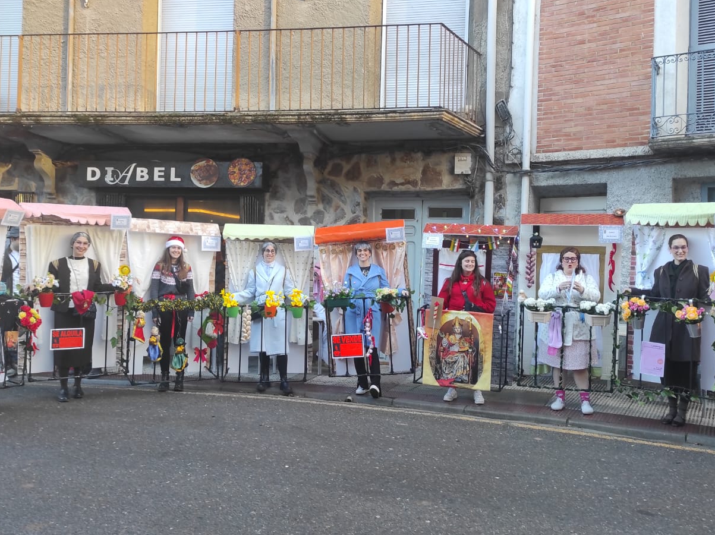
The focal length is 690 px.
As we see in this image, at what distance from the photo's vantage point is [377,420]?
7.10 metres

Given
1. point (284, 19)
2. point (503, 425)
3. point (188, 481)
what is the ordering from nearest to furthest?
point (188, 481) < point (503, 425) < point (284, 19)

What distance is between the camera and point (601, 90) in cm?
974

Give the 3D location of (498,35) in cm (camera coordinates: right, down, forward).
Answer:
(218, -359, 1050)

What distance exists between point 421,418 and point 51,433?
3.58 meters

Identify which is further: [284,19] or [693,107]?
[284,19]

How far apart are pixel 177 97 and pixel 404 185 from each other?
4.42 m

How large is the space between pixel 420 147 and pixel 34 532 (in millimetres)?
8123

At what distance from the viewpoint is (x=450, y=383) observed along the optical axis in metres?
7.96

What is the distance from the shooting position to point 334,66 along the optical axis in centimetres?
1115

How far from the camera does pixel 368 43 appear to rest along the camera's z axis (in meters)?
11.1

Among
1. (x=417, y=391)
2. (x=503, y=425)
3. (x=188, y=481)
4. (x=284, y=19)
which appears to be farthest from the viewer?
(x=284, y=19)

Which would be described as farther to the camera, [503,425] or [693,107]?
[693,107]

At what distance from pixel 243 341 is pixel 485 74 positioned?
5.58 metres

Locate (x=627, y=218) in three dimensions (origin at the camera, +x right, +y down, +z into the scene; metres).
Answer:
(3.09, -0.56, 7.73)

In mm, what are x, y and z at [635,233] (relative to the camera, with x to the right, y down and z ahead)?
(3166, -389, 7679)

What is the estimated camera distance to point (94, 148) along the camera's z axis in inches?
480

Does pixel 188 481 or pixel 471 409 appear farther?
pixel 471 409

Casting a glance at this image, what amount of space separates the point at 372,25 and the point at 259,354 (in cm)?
542

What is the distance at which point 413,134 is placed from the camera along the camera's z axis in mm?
10494

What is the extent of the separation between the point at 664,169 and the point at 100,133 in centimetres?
872

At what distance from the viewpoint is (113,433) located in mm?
6344

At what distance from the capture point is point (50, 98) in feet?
40.0
